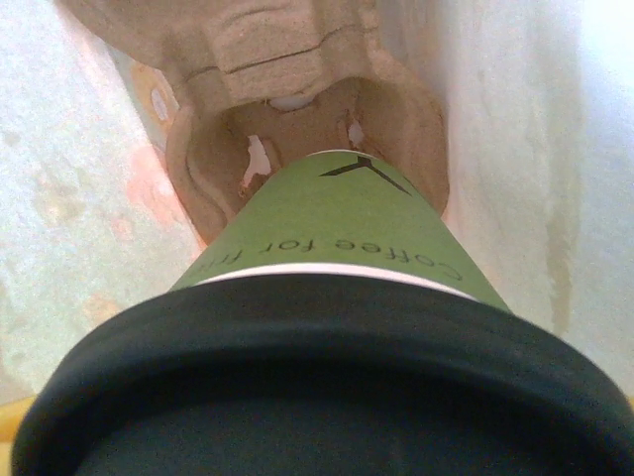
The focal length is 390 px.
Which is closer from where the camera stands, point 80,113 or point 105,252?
point 80,113

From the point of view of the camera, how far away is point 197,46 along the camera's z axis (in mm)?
150

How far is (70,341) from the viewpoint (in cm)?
26.9

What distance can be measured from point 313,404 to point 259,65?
140mm

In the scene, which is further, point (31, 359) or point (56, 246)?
point (31, 359)

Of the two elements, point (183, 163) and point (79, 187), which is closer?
point (183, 163)

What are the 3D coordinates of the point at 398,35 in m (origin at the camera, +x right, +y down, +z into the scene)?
(0.038, -0.090, 0.171)

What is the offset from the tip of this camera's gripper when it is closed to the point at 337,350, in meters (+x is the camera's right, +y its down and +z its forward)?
(0.001, -0.022, -0.049)

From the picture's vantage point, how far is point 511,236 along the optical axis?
233 mm

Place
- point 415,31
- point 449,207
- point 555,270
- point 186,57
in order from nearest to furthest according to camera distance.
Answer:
point 186,57, point 415,31, point 449,207, point 555,270

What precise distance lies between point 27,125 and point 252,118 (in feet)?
0.374

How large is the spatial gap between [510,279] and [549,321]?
2.16 inches

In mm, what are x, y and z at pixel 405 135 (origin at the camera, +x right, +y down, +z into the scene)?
(43, -48, 178)

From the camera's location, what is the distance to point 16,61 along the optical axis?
17.5 centimetres

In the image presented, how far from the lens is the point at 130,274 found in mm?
240

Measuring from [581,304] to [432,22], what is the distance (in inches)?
8.46

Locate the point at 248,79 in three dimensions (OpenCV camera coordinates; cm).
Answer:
(-2.6, -6.4, 15.6)

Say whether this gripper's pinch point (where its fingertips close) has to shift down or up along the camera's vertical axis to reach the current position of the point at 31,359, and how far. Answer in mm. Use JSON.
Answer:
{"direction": "down", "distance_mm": 48}

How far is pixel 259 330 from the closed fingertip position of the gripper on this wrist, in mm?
55

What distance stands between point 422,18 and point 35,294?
27.2cm

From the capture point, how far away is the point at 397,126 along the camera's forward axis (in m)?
0.176

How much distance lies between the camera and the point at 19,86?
0.593 feet

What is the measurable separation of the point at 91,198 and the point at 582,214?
0.281 meters

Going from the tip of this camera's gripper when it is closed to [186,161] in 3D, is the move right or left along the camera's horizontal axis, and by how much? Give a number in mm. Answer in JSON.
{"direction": "left", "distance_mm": 57}

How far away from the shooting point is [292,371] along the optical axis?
0.046 metres

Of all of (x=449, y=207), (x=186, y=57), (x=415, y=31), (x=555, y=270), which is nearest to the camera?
(x=186, y=57)

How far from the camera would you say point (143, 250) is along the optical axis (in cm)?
23.1
